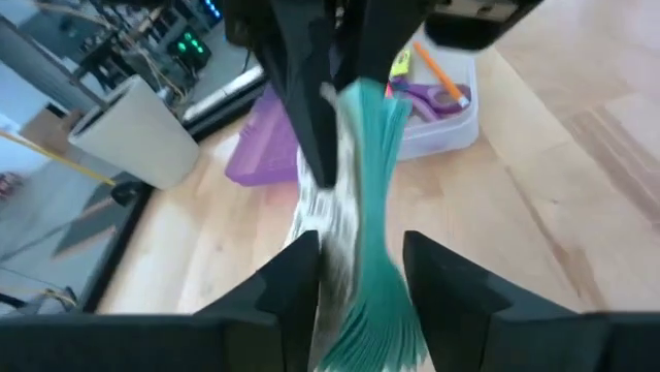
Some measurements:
Of the spot at <540, 273> and the spot at <134, 266>, the one sitting further away is the spot at <134, 266>.
The estimated depth of the spot at <162, 104> from the camera is twenty inches.
Between the spot at <281, 308> and the spot at <368, 197>, the greater distance from the camera belongs to the spot at <368, 197>.
distance from the spot at <540, 273> to the spot at <162, 104> is roughly twenty-one inches
The actual distance between the spot at <281, 308> and the spot at <298, 251> is close to one inch.
The estimated depth of the spot at <28, 172> from the camera is one hundred seventy-four inches.
The spot at <298, 251> is at a depth of four inches.
